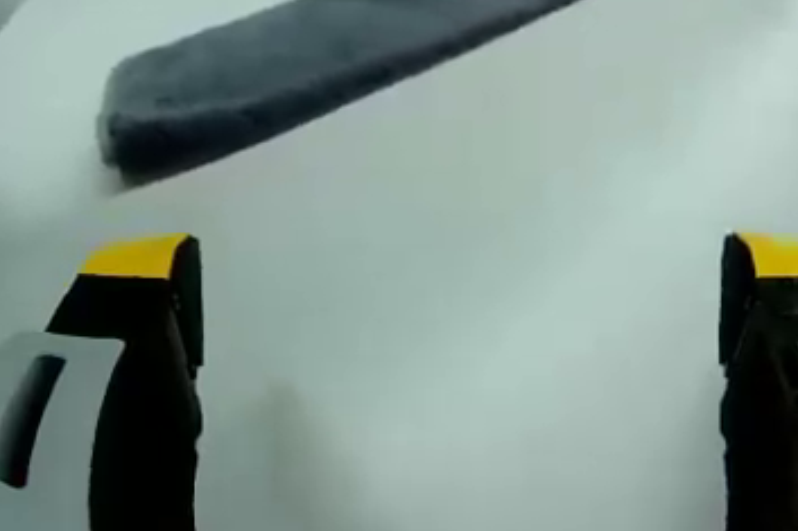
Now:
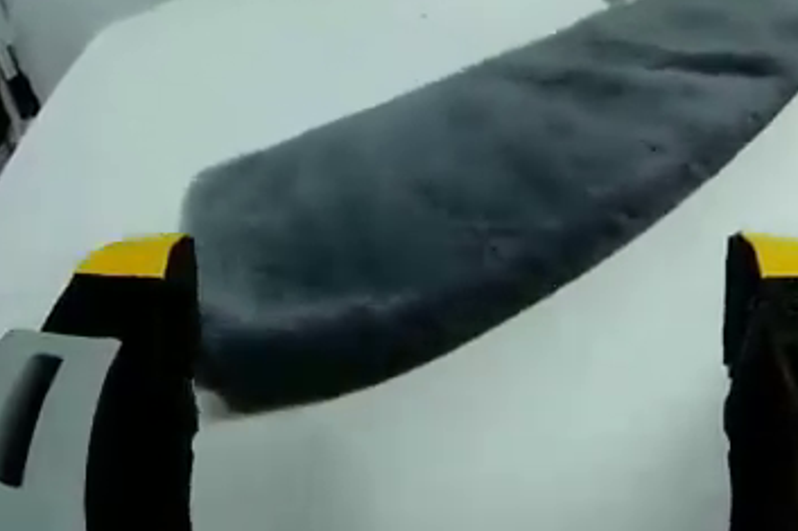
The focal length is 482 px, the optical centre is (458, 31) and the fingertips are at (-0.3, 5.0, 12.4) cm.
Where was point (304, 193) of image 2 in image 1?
[193, 62]
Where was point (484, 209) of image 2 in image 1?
[310, 67]
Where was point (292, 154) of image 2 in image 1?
[188, 45]
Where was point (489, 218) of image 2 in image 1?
[312, 72]
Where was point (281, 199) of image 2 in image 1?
[177, 67]
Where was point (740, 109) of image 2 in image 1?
[505, 9]
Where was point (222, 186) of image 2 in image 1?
[136, 66]
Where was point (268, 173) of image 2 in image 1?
[170, 56]
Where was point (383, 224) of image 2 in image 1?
[240, 76]
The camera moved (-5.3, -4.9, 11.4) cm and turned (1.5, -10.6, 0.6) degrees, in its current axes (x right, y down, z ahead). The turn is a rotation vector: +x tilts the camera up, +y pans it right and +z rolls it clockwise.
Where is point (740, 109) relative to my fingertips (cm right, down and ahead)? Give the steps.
Match in image 1: (505, 9)
Lens distortion: too large to triangulate
Estimated depth ≈ 22.4 cm
Right of the camera ≈ 15.2 cm
Down from the camera ≈ 4.2 cm
From the fingertips = (right, down, depth) − fingertips = (15.2, 4.2, 22.4) − (-0.3, 5.0, 12.4) = (15.5, -0.8, 10.0) cm
Between the fingers? no
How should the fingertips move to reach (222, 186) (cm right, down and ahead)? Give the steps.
Match in image 1: (136, 66)
Lens distortion: too large to triangulate
Estimated depth ≈ 24.0 cm
Right of the camera ≈ -13.4 cm
Down from the camera ≈ 8.8 cm
From the fingertips = (right, down, depth) − fingertips = (-13.4, 8.8, 24.0) − (-0.3, 5.0, 12.4) = (-13.1, 3.8, 11.6) cm
Between the fingers? no
